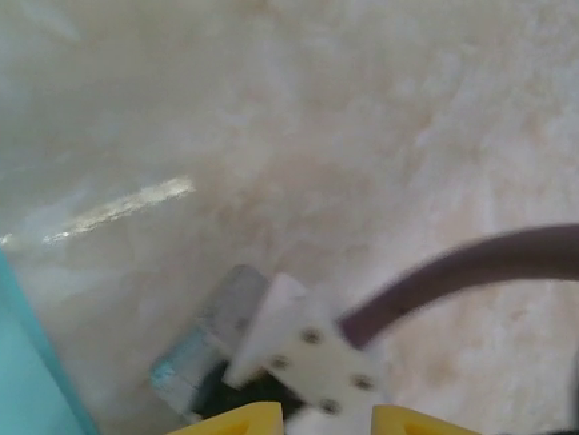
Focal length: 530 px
Checking point (x=548, y=428) against point (x=247, y=223), the one with less depth is point (x=247, y=223).
The depth of point (x=180, y=98) is 199 mm.
Measured point to point, point (x=247, y=223) and point (x=548, y=428) are 304 mm apart.
Seen from the camera, point (x=503, y=332) lies further off than point (x=80, y=407) by about 165 mm.
In camera coordinates, point (x=195, y=198) has a depth of 200 mm.
